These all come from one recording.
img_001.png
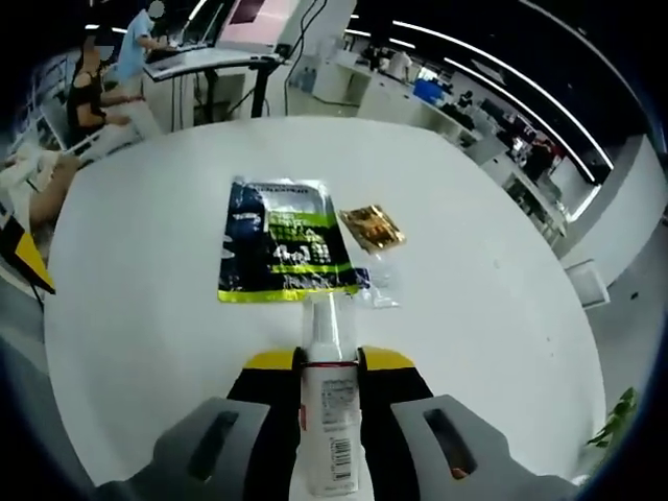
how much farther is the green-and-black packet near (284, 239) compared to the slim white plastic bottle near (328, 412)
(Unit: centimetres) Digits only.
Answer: 11.8
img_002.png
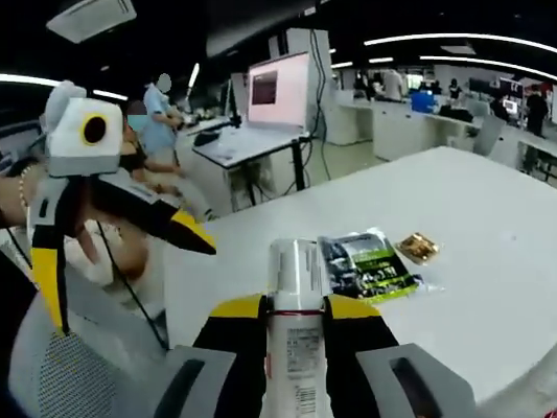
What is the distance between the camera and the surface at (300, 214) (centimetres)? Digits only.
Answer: 48.4
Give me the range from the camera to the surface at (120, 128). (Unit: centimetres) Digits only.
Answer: 15.2
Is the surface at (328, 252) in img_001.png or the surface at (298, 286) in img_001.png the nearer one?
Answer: surface at (298, 286) in img_001.png
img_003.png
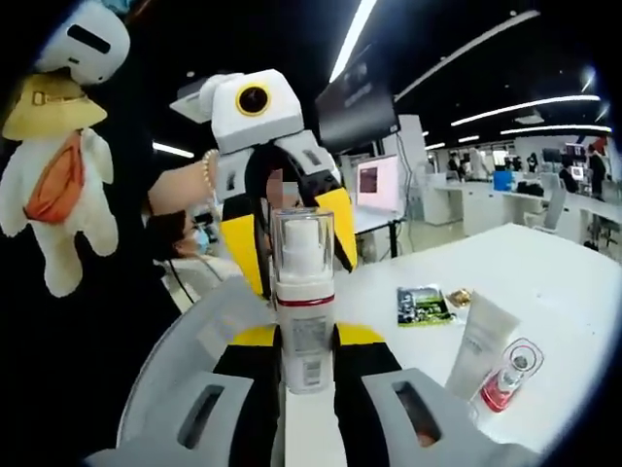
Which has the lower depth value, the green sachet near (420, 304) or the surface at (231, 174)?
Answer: surface at (231, 174)
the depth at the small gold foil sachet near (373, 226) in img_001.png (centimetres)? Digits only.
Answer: 25.9
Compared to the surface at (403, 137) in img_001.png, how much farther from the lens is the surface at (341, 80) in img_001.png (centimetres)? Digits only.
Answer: 205.6
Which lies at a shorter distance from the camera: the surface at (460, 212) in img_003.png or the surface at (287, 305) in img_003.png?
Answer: surface at (287, 305) in img_003.png
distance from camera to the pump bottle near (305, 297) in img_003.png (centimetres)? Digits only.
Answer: 9.0
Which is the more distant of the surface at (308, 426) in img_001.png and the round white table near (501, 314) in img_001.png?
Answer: round white table near (501, 314) in img_001.png
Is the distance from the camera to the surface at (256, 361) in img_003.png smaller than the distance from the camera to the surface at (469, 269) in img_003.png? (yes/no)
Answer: Yes.
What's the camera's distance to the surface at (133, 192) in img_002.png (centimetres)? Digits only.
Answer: 16.9
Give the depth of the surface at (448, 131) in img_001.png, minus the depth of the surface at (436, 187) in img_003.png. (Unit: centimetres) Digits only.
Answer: -105.5
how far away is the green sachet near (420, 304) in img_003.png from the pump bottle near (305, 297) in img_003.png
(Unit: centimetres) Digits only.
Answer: 43.1
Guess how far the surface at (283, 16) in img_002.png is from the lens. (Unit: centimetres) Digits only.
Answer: 37.4
